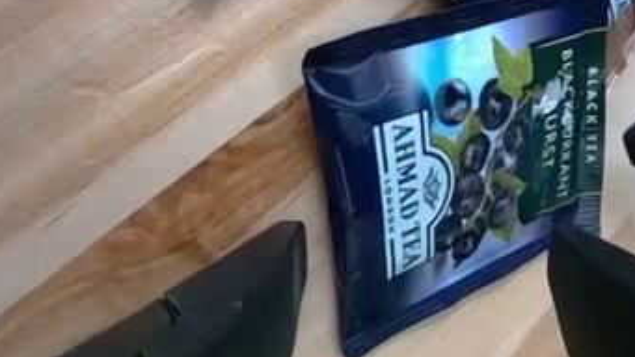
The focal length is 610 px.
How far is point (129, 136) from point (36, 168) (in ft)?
0.04

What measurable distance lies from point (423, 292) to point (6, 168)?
0.252ft

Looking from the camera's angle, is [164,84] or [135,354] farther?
[164,84]

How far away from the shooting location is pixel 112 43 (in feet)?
0.27

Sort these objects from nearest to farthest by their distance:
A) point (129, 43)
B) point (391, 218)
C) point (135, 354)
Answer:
1. point (135, 354)
2. point (129, 43)
3. point (391, 218)

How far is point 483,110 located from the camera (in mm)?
114

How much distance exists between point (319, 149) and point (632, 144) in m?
0.09

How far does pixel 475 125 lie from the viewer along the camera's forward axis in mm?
114

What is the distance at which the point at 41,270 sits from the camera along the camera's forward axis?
88 mm

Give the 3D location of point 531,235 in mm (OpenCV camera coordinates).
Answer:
(49, 13, 133)

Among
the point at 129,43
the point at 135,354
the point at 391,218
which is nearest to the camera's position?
the point at 135,354

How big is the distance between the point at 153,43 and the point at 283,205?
33 mm

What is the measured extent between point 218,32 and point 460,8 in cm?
4.4

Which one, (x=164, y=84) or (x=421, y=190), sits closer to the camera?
(x=164, y=84)

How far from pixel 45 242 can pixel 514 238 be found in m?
0.09

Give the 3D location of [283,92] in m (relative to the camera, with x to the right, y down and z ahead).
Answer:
(-0.005, -0.014, 0.097)

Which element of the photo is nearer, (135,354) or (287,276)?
(135,354)

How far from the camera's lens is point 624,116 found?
14.0 cm

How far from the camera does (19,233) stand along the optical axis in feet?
0.28

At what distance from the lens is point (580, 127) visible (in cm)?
12.9

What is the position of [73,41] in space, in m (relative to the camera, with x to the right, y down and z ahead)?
(-0.031, -0.018, 0.081)

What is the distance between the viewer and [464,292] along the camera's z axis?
0.418 feet

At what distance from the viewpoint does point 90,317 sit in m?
0.09
